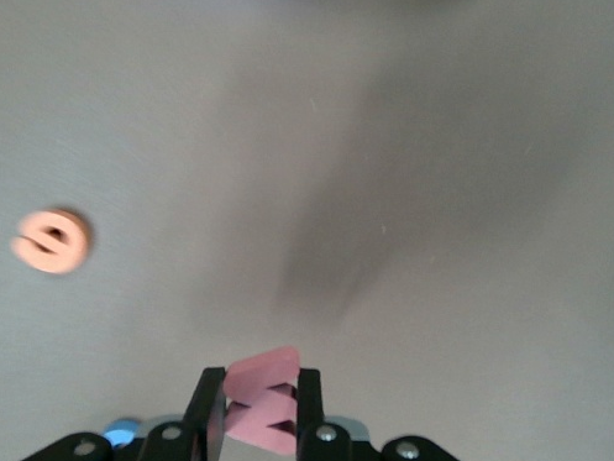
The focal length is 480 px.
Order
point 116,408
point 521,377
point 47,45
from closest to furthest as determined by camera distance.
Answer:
point 47,45, point 116,408, point 521,377

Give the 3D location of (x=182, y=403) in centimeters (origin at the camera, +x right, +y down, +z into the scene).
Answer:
(-6.0, 8.2, 22.6)

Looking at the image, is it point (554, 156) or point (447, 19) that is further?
point (554, 156)

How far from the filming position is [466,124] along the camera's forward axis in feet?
0.704

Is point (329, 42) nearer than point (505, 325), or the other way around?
point (329, 42)

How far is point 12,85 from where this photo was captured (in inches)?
7.36

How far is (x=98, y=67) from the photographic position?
0.622ft

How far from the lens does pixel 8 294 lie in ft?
0.672

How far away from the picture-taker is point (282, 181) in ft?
0.687

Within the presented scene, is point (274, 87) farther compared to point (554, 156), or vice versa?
point (554, 156)

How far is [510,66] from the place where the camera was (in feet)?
0.692

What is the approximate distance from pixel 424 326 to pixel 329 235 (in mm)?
67

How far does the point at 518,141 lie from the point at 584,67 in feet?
0.144

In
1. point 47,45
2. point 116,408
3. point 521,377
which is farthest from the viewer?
point 521,377

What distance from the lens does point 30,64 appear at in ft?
0.610

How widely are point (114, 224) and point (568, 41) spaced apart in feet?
0.707

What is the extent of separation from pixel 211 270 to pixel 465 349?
0.429 ft

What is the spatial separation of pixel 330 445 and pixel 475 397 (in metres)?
0.159

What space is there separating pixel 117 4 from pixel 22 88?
5.1 cm

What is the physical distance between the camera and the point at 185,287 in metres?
0.214

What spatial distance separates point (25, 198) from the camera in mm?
197

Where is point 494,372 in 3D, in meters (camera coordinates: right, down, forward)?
(0.095, 0.072, 0.245)

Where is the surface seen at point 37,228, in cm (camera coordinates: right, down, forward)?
(-11.2, -0.1, 19.4)
